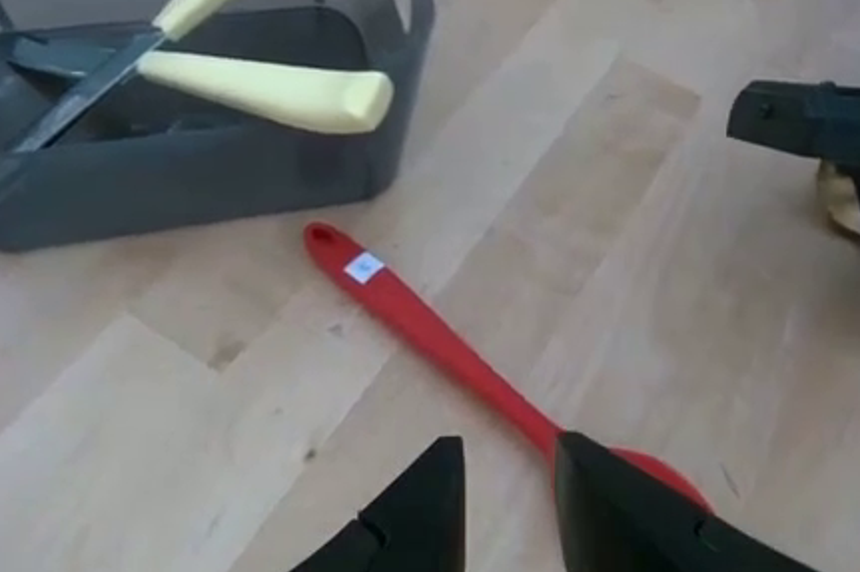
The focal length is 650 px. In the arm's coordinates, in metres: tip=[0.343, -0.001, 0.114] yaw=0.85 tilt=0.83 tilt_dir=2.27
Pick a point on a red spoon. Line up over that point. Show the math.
Red spoon: at (439, 347)
Spot straight below the gripper: (419, 561)
Offset right in the picture ≈ 0.005 m
Offset up in the picture ≈ 0.074 m
Picture right, in the arm's axes = (cos(yaw), sin(yaw)) = (cos(0.85), sin(0.85)) = (0.660, 0.751)
Picture up, in the arm's axes = (-sin(yaw), cos(yaw)) = (-0.751, 0.660)
Move = offset right × picture right + offset up × picture up = 0.005 × (0.660, 0.751) + 0.074 × (-0.751, 0.660) = (-0.052, 0.053) m
Goal = tip + move = (0.343, -0.001) + (-0.052, 0.053) = (0.291, 0.052) m
Distance to move = √((-0.052)² + 0.053²) = 0.074 m
Already lined up (within 0.02 m)? 0.074 ≥ 0.02, so no
